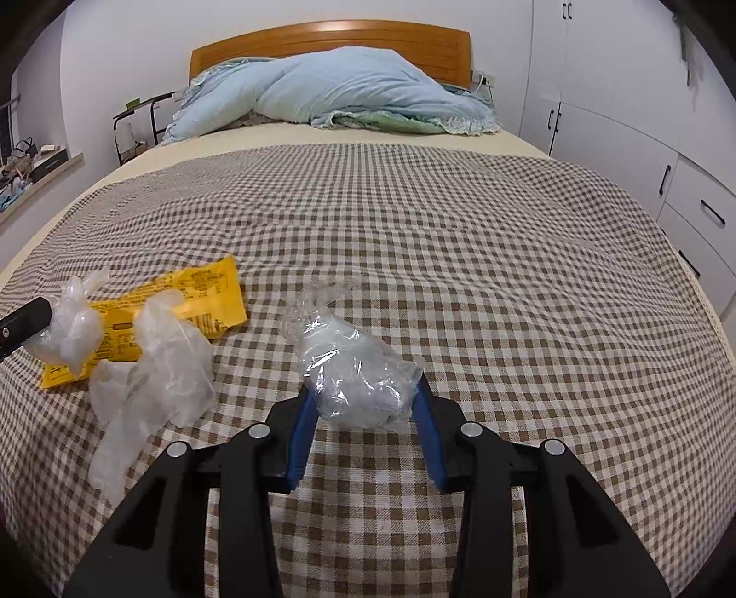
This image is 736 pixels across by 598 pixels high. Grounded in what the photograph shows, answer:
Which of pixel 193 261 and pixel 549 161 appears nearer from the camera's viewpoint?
pixel 193 261

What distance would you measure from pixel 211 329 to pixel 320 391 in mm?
120

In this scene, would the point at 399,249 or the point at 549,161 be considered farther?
the point at 549,161

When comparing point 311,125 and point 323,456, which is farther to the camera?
point 311,125

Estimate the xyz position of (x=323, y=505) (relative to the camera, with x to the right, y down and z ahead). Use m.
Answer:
(-0.020, 0.095, 0.109)

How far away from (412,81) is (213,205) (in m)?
0.803

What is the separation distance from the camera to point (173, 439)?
121 mm

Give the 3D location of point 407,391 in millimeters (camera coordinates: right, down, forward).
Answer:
(15, 32, 100)

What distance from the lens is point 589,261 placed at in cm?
25.5

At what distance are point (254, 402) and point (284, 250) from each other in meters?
0.149

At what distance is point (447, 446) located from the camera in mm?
71

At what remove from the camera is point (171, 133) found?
0.924m

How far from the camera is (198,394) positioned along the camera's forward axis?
0.136 m

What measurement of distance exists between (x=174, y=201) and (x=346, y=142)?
0.413m

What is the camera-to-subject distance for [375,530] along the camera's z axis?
9.9cm

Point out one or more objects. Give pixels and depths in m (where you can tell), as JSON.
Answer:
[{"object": "checked bedspread", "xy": [459, 256], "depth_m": 0.248}, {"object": "glove", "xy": [155, 367], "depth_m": 0.124}, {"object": "crumpled clear bag", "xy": [353, 367]}]

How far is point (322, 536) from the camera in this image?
0.315 feet

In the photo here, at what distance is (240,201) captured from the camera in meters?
0.330
